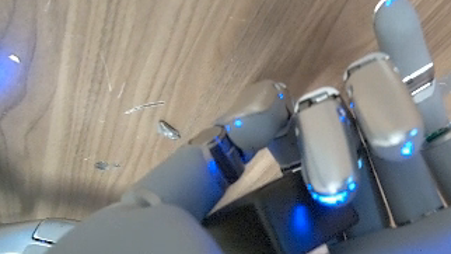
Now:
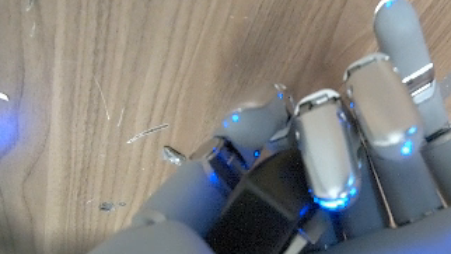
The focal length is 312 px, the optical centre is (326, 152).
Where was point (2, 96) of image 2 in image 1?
[13, 58]
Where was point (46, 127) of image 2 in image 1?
[52, 89]
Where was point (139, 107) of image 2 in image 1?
[139, 83]
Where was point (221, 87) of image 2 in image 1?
[217, 76]
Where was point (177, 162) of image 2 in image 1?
[170, 135]
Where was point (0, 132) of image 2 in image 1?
[9, 89]
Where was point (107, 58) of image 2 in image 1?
[113, 38]
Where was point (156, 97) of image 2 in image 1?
[155, 77]
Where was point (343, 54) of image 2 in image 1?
[332, 62]
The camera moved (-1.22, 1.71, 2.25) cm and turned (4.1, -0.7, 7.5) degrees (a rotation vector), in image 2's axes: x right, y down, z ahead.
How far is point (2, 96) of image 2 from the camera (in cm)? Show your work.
Same point in image 1: (13, 58)
Lens distortion: small, but non-square pixels can throw off triangulation
Depth by eye ≈ 19.9 cm
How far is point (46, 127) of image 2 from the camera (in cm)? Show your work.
Same point in image 1: (52, 89)
Lens distortion: small, but non-square pixels can throw off triangulation
Depth by eye ≈ 22.1 cm
